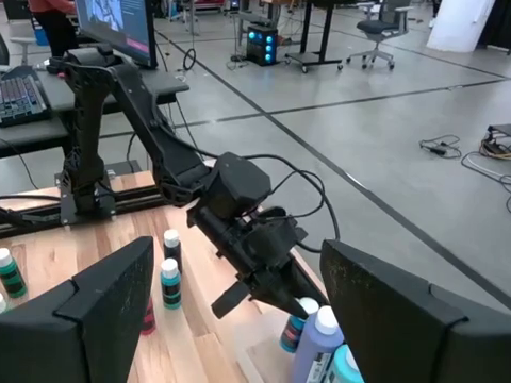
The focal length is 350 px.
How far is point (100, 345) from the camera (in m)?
0.068
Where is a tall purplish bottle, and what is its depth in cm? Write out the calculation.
Location: (320, 340)
Opposite edges: (300, 340), (334, 351)
Apparent size = sqrt((334 - 300)^2 + (351 - 340)^2) = 36 px
Actual size: about 4.2 cm
Depth = focal length * actual size / apparent size = 350 * 4.2 / 36 = 40.8 cm
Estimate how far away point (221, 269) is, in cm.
70.0
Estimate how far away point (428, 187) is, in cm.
252.6
